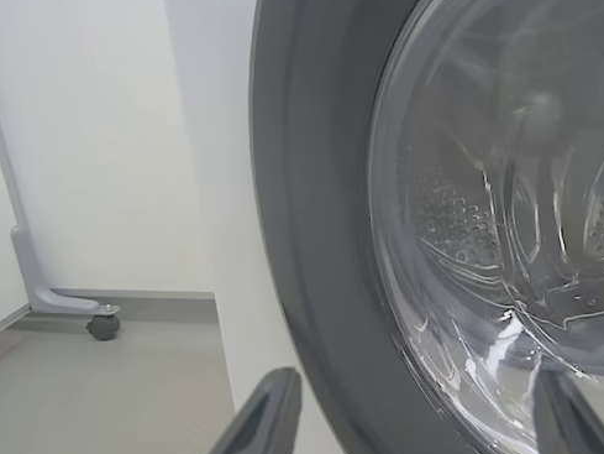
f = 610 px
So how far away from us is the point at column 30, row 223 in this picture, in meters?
Roughly 1.309 m.
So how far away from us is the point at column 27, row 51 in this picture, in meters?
Roughly 1.188 m.
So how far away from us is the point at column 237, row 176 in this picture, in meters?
Roughly 0.459 m.
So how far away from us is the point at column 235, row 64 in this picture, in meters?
Roughly 0.435 m.
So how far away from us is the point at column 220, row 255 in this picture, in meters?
Roughly 0.489 m.
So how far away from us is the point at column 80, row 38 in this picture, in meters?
Roughly 1.149 m.
